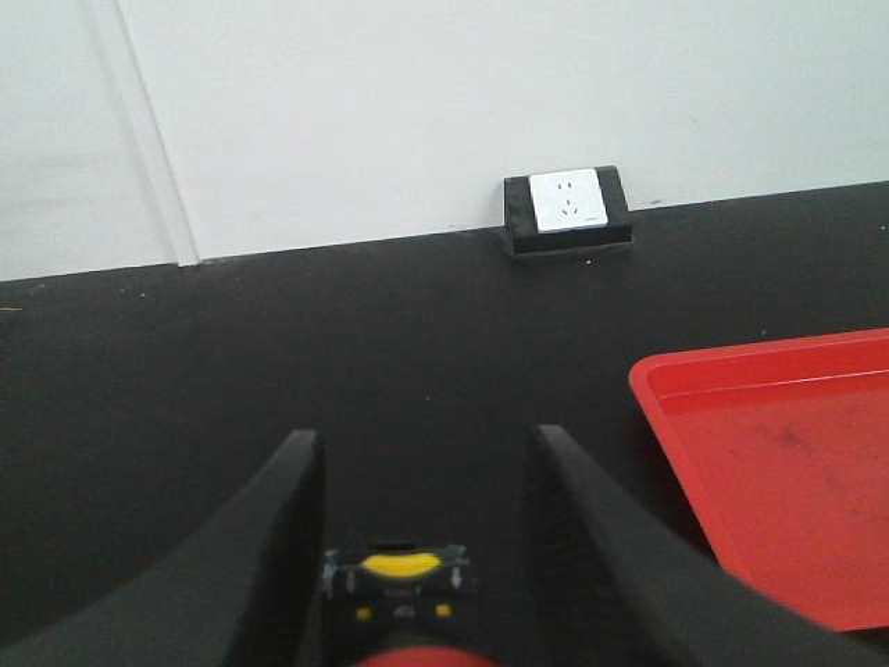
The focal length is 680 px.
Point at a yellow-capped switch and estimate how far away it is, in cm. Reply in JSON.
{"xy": [396, 566], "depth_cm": 10.6}
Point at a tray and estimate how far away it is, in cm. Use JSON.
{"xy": [773, 430], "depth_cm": 54.8}
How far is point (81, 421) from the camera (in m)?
0.657
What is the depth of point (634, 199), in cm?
92.8
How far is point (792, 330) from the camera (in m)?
0.663
